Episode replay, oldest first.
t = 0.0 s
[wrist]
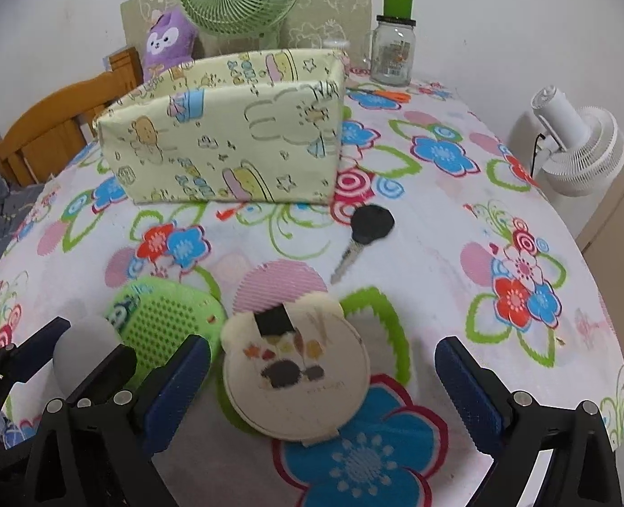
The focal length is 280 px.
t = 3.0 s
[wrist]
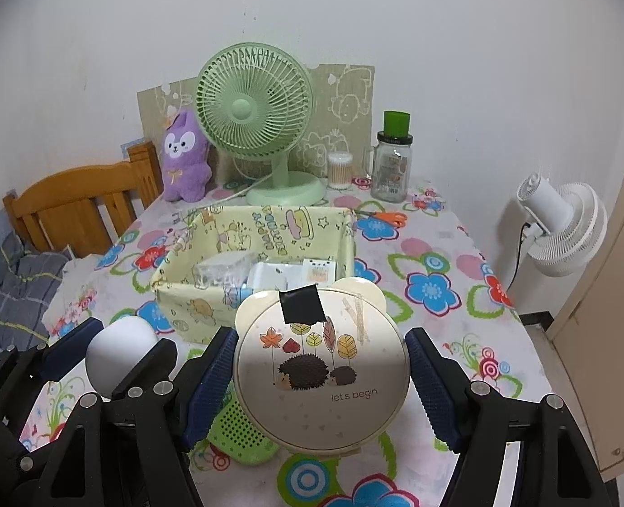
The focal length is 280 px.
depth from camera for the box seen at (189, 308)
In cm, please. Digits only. 24.9
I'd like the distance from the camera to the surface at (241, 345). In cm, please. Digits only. 11.1
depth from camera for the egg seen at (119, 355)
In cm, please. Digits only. 11.3
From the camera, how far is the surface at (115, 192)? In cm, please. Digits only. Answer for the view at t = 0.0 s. 25.2
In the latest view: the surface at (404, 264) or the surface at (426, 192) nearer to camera surface at (404, 264)
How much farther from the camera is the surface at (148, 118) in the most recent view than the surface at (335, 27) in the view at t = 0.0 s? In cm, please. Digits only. 12.3
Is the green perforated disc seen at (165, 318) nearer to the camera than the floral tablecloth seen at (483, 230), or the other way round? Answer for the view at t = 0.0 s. green perforated disc
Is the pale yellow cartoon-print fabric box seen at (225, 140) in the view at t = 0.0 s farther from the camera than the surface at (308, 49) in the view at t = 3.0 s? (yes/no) No.
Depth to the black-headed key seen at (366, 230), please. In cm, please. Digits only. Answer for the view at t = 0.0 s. 19.4
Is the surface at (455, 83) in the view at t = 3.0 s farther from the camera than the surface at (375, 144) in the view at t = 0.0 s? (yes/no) Yes.
